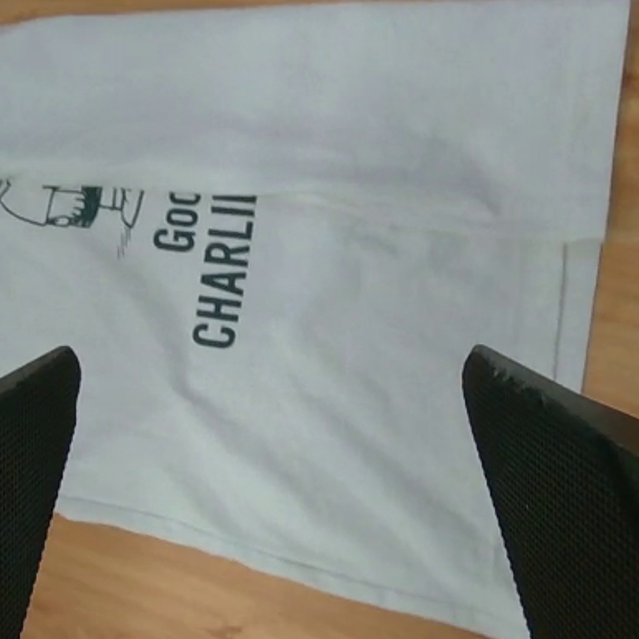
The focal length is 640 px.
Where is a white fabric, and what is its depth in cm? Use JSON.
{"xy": [422, 144], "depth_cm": 36.5}
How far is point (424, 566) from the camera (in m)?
0.346
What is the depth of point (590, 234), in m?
0.333
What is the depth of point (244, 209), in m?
0.398
